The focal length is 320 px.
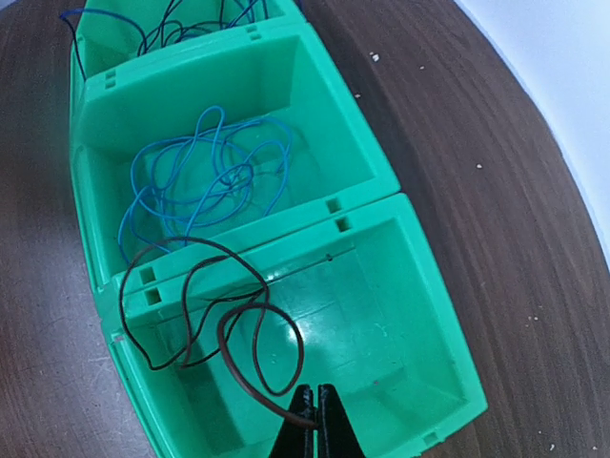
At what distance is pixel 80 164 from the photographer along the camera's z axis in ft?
0.556

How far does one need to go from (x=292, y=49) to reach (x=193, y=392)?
22.8cm

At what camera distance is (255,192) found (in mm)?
224

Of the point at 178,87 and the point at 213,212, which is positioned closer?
the point at 178,87

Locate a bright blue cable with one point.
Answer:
[205,176]

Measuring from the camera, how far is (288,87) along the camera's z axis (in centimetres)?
21.8

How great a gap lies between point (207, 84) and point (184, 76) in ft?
0.060

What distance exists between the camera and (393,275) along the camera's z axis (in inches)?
6.74

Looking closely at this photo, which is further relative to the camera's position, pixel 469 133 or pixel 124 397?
pixel 469 133

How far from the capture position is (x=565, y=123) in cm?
28.3

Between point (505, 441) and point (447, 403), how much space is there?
0.143 metres

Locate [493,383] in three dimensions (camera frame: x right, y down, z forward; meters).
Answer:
(0.146, 0.124, 0.209)

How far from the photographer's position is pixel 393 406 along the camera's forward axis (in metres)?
0.165

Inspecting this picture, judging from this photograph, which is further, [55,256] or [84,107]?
[55,256]

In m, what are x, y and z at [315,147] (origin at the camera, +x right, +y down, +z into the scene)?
(0.004, -0.055, 0.220)

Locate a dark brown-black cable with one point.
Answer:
(222, 340)

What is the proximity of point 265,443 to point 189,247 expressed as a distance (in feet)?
0.463

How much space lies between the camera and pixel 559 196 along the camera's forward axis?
0.263 m

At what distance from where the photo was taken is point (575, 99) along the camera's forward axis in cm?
25.8
